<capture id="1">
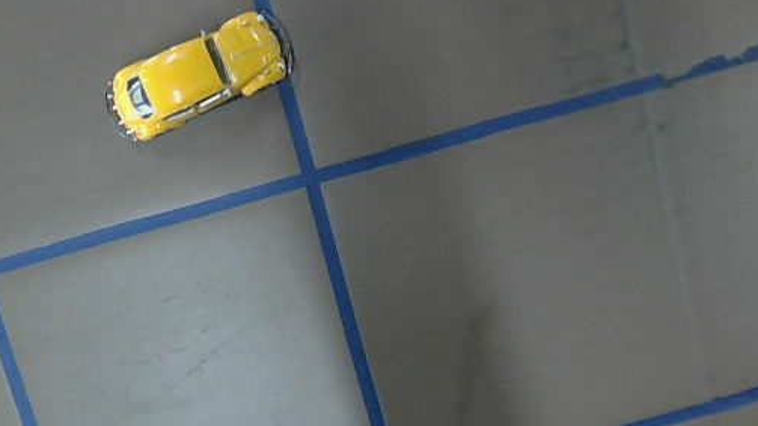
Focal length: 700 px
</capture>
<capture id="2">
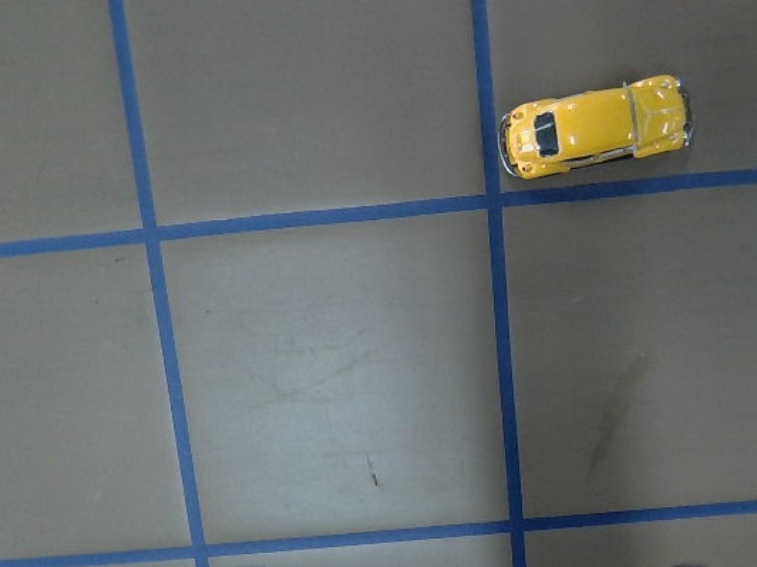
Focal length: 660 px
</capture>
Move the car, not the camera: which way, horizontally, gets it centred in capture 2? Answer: left
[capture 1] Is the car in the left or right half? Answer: left
